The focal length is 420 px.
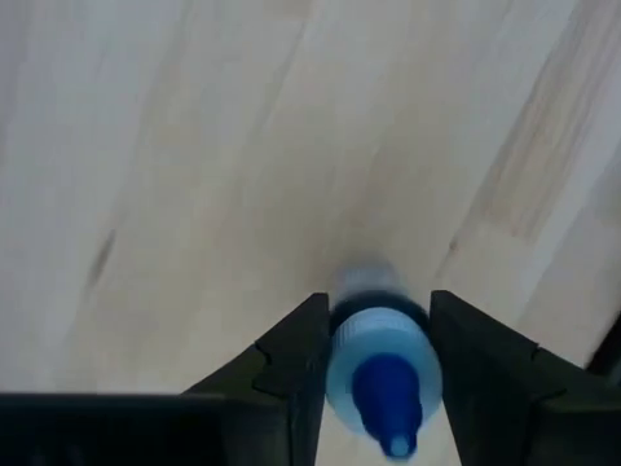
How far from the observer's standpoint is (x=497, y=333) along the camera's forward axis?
0.250 ft

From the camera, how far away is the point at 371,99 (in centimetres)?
16.9

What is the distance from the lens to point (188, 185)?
0.575 ft

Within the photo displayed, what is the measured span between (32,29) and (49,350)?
13.3 centimetres

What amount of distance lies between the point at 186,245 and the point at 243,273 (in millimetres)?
27

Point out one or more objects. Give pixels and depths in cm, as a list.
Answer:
- blue cap [383, 369]: 8.3 cm

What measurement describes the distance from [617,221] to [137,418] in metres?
0.215

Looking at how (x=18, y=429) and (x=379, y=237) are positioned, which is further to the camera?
(x=379, y=237)

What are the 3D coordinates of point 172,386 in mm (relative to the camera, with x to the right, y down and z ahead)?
(-64, 71, 196)

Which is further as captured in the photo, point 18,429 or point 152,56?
point 152,56

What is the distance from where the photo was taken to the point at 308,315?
0.089 metres

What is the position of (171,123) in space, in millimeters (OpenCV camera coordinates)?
(-55, -44, 170)

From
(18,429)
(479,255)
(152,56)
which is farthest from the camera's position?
(479,255)

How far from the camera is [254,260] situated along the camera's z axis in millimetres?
183

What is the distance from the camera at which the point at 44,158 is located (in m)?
0.171

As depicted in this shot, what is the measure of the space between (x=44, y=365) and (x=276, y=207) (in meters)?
0.128

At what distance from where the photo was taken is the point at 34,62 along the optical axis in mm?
163

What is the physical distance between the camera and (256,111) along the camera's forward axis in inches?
6.66
